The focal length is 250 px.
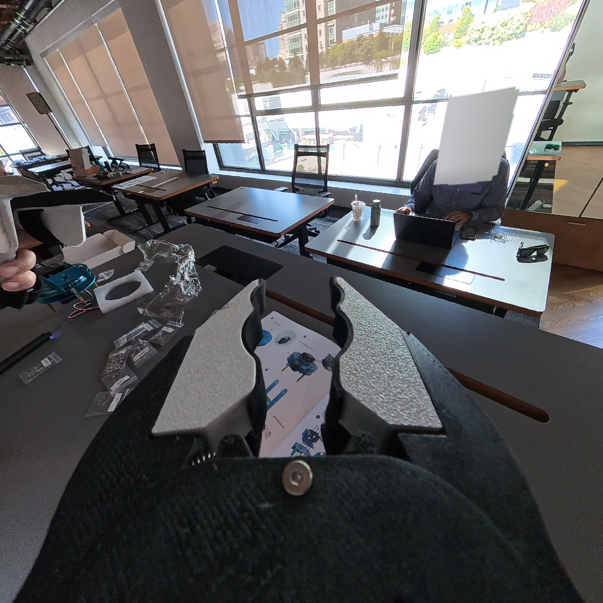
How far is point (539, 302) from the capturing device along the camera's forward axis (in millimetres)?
1048

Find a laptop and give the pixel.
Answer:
[424,230]

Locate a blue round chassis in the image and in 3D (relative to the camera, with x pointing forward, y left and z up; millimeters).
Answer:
(68, 280), at (562, 517, 46)

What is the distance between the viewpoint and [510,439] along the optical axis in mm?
303

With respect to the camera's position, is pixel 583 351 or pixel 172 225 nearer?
pixel 583 351

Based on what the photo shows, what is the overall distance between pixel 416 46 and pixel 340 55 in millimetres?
851

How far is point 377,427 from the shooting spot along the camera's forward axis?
0.064 meters

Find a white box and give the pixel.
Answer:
(98, 244)

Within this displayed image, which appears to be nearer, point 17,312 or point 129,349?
point 129,349

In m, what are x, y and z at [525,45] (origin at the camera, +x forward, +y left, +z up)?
(2.083, -1.842, 2.109)

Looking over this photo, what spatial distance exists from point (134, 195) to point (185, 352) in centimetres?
363.4

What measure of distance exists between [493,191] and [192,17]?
4.621 m

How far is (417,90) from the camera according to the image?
2.641 m

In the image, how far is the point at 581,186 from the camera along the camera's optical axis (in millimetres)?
1867

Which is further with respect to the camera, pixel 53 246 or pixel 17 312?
pixel 53 246

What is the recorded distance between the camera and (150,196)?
2591mm

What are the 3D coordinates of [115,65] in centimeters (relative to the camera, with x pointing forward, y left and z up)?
(496.5, 364.6, 463.2)

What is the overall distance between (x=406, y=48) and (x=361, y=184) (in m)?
1.360

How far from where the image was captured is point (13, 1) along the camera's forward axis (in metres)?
4.396

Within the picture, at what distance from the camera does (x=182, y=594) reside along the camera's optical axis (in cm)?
3.8
